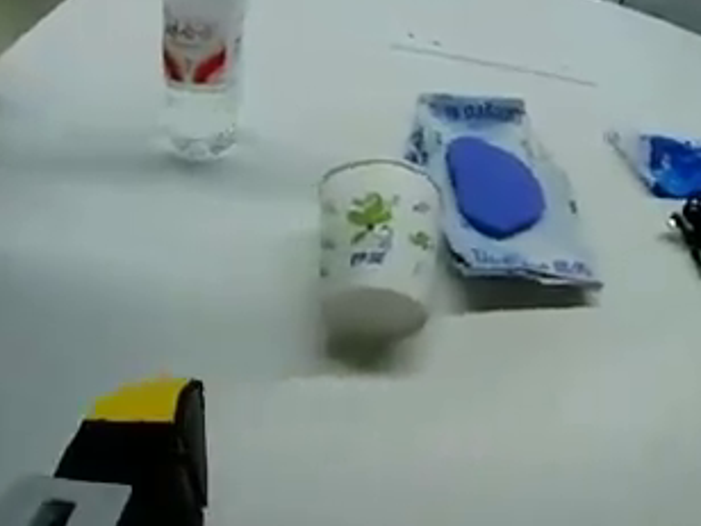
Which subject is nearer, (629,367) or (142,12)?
(629,367)

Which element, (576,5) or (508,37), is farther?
(576,5)

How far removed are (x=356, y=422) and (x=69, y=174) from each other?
0.840 feet

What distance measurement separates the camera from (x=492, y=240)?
317 mm

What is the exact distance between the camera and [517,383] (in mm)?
249

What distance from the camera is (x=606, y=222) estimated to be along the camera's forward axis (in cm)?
35.6

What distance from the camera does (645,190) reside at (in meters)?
0.398

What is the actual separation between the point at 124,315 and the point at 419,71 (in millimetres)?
390

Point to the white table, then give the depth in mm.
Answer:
(415,406), 236 mm

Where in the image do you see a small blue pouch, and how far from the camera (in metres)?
(670, 165), 0.419 metres

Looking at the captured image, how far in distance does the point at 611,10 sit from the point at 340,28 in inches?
32.55

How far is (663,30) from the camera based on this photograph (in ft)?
3.068

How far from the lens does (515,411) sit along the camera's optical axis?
0.779 ft

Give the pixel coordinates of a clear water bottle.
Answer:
(203,37)

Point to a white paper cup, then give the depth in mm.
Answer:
(376, 253), 227 mm

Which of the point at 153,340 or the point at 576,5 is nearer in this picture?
the point at 153,340

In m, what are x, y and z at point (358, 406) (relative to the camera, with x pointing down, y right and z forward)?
(0.071, 0.001, 0.233)

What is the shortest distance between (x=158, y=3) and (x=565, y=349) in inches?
22.89

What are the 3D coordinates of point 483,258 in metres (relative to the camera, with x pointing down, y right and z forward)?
(-0.002, 0.080, 0.284)

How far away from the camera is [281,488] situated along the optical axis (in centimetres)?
20.0

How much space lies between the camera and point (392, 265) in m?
0.225
